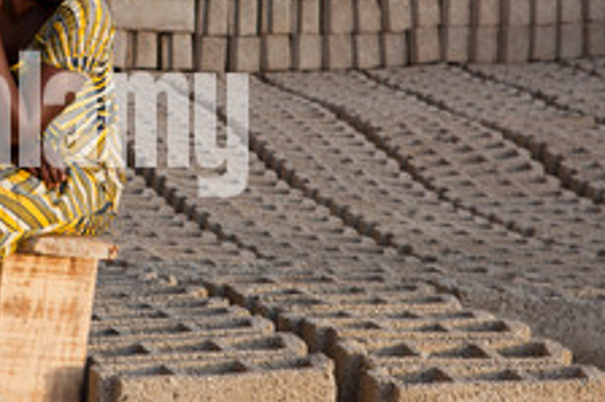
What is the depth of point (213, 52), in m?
11.961
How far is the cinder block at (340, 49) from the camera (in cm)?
1218.8
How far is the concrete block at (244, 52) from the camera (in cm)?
1200.0
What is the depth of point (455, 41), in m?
12.480
